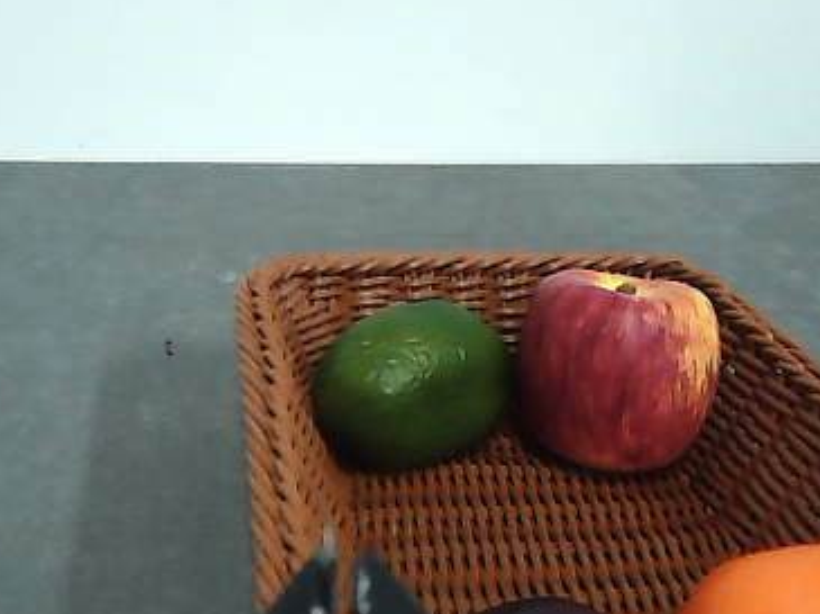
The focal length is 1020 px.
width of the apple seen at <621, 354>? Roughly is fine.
0.07 meters
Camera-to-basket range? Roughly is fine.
0.34 meters
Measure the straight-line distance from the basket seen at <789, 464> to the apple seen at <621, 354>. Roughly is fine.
0.06 meters
